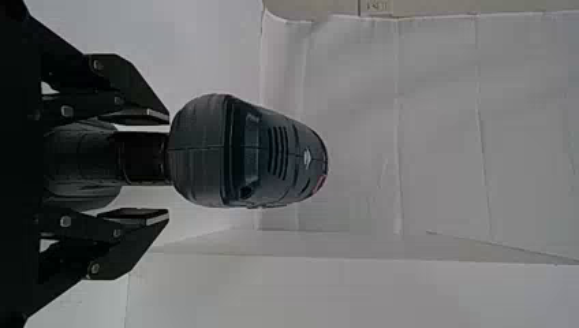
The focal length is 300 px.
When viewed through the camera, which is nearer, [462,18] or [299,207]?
[299,207]

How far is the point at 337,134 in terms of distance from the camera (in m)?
0.86

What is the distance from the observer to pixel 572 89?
82.6 cm

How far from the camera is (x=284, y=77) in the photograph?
2.955 feet

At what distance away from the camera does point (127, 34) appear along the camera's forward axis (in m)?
0.27

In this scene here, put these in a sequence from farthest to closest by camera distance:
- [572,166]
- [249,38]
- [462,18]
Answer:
[462,18]
[572,166]
[249,38]

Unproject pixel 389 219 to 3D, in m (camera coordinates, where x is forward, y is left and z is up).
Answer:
(0.808, -0.278, -0.146)

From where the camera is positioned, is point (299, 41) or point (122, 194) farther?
point (299, 41)

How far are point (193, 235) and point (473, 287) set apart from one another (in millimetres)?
331

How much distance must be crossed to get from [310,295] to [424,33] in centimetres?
91.1

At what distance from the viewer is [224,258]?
26.3cm

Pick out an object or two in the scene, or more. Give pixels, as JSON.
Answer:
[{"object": "drill", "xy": [239, 153]}]

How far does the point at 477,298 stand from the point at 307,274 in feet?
0.46

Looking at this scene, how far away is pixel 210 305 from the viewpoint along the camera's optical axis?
0.844 feet

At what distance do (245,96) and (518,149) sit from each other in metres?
0.76

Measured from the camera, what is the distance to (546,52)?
0.85 meters

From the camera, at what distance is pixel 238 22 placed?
0.65 metres

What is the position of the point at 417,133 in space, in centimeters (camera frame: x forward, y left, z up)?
(84.2, -36.8, 9.4)
